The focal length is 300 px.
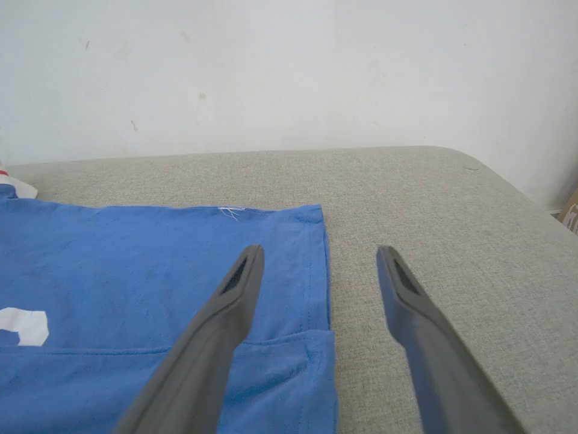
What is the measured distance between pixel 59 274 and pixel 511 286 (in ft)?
1.176

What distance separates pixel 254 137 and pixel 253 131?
1.4 centimetres

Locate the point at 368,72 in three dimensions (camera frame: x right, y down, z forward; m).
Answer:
(0.142, -0.260, 0.517)

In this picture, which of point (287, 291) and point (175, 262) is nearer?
point (287, 291)

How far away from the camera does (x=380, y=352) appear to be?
0.189 metres

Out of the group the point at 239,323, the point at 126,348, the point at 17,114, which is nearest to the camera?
the point at 239,323

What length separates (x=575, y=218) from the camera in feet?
2.231

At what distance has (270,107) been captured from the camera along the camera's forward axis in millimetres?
550

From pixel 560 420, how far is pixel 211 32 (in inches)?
23.10

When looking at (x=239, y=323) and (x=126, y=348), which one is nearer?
(x=239, y=323)

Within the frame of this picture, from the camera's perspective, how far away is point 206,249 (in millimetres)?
256

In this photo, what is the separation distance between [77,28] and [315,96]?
373 millimetres

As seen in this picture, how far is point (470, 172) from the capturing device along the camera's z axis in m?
0.402

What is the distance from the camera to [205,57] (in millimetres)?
489

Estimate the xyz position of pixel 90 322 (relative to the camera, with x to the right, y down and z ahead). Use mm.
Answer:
(-130, 69, 207)

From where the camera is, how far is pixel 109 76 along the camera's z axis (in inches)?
19.65

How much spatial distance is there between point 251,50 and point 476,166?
402 mm

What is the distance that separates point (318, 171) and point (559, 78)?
58.7cm

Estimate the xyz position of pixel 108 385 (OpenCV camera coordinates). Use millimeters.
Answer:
(-103, 96, 178)

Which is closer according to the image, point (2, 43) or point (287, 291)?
point (287, 291)

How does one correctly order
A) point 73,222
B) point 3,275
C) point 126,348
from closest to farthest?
point 126,348, point 3,275, point 73,222

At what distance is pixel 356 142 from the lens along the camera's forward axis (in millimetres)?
607

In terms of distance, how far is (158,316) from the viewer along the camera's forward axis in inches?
8.23
